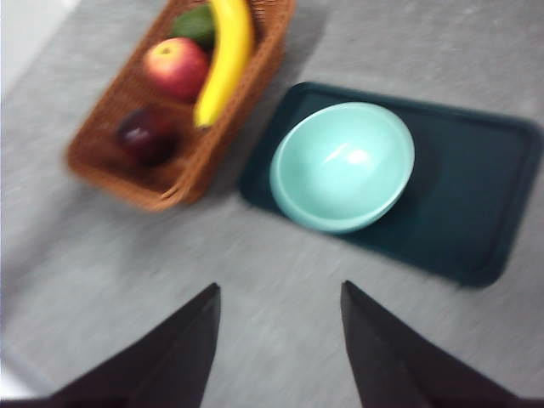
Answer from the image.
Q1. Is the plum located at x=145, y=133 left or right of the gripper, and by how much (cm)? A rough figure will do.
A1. left by 15

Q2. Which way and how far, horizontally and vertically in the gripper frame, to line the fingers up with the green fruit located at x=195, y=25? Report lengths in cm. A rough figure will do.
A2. left by 10 / up by 10

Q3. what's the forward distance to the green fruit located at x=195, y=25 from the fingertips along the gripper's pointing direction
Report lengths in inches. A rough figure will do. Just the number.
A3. 17

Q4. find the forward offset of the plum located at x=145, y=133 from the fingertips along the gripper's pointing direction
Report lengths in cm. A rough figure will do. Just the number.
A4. 33

